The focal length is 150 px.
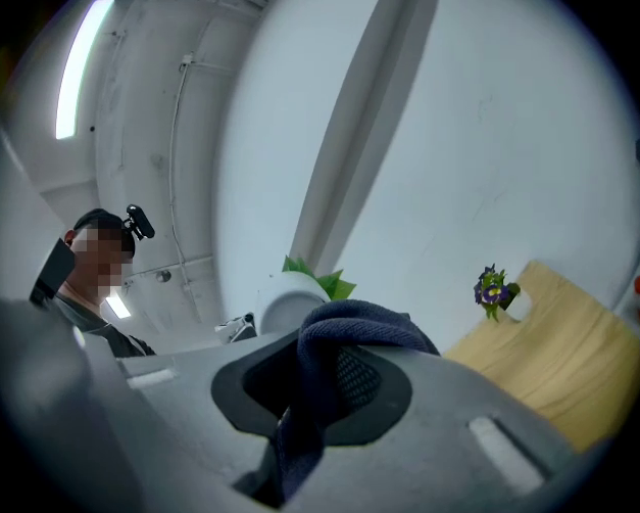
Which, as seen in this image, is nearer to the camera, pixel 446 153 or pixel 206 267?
pixel 446 153

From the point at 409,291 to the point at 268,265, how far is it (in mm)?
699

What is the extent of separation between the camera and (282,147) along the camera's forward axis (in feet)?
1.908

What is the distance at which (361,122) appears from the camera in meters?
0.476

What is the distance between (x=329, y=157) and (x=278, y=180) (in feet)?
0.859

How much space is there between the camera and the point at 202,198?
150.8cm

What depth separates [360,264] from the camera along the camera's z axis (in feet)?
2.067

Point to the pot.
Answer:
(288, 304)

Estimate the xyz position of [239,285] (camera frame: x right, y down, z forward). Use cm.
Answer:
(-72.7, 26.4, 129.1)

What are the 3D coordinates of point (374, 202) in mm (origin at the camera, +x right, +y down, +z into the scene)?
(201, -199, 539)

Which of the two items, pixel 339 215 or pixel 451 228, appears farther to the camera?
pixel 339 215

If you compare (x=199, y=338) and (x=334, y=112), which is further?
(x=199, y=338)

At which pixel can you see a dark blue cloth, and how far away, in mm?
[346, 342], 80 mm

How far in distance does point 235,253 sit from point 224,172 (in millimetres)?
739

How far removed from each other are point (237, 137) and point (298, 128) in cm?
74.4

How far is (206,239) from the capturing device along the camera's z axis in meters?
1.823

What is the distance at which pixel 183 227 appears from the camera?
1503 mm

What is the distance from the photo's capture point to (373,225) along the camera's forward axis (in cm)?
56.2

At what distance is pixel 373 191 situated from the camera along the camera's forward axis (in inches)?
20.93
